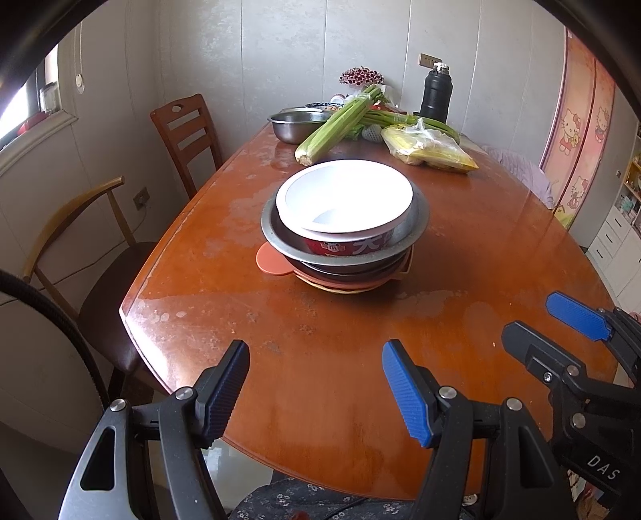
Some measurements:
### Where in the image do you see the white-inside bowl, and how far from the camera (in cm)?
x=349, y=200, 23 cm

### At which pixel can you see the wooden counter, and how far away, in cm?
x=361, y=380, 17 cm

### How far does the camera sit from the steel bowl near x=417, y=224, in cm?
17

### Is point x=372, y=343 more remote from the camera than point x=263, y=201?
No.

